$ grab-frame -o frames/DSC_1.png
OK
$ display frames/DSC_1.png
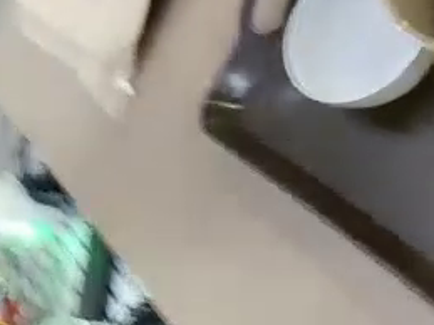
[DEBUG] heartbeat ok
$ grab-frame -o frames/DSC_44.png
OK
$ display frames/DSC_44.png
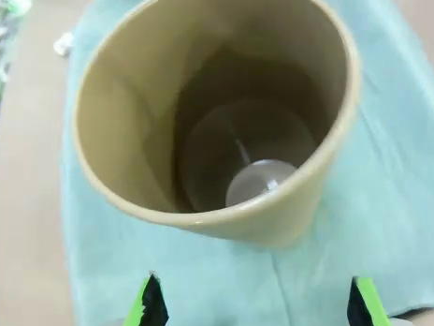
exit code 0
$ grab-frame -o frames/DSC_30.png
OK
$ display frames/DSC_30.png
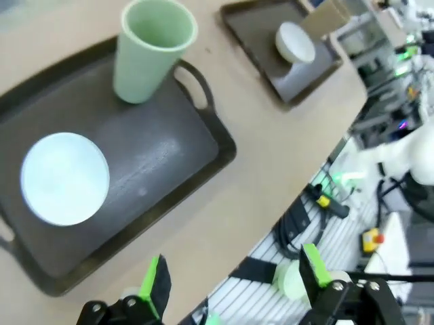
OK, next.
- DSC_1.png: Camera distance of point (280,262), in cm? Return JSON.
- {"value_cm": 45.2}
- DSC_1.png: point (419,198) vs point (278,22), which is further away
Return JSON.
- {"value": "point (278,22)"}
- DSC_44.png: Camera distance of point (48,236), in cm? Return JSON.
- {"value_cm": 29.2}
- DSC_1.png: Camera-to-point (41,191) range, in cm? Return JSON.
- {"value_cm": 96.6}
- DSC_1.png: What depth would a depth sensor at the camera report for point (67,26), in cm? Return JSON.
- {"value_cm": 77.1}
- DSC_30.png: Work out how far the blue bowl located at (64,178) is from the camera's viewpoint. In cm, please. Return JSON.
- {"value_cm": 25.7}
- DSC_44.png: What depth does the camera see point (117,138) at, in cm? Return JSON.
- {"value_cm": 13.0}
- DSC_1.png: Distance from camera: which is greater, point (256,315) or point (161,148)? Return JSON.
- {"value": "point (161,148)"}
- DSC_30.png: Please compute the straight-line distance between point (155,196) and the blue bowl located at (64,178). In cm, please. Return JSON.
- {"value_cm": 15.3}
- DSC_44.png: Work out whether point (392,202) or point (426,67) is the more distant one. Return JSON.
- {"value": "point (426,67)"}
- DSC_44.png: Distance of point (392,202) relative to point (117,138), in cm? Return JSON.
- {"value_cm": 18.1}
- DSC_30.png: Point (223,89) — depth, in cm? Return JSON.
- {"value_cm": 48.8}
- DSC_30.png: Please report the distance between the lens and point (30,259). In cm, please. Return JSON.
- {"value_cm": 25.0}
